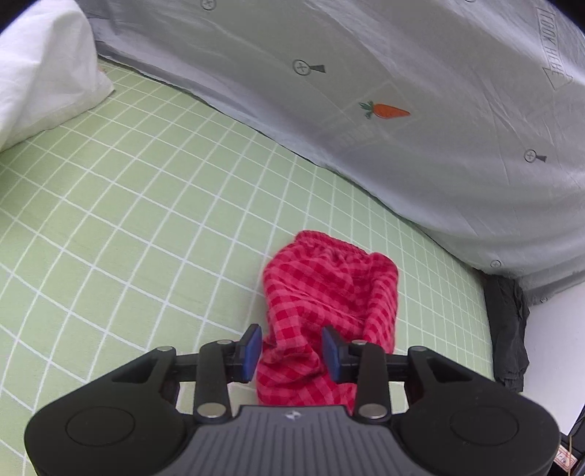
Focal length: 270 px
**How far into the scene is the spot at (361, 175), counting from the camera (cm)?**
I'd estimate 46.0 cm.

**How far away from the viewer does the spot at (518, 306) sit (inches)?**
It's 19.7 in away.

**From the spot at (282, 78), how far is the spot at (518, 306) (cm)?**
That's roughly 72.1 cm.

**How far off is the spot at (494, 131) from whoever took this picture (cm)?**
29.6 cm from the camera.

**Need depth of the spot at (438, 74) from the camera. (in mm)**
The depth is 262 mm.

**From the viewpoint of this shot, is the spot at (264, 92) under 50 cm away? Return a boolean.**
true

